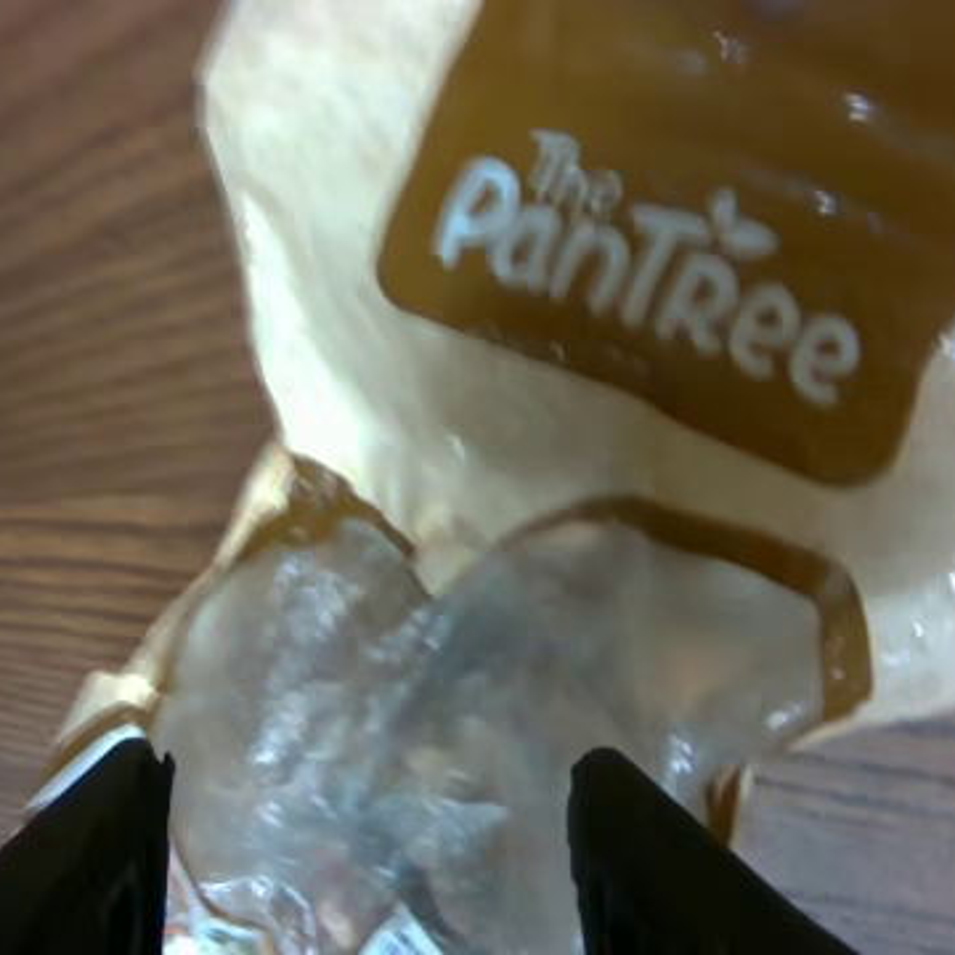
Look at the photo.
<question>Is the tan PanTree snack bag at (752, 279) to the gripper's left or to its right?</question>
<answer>right</answer>
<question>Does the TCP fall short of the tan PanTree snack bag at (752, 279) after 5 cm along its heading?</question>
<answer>no</answer>
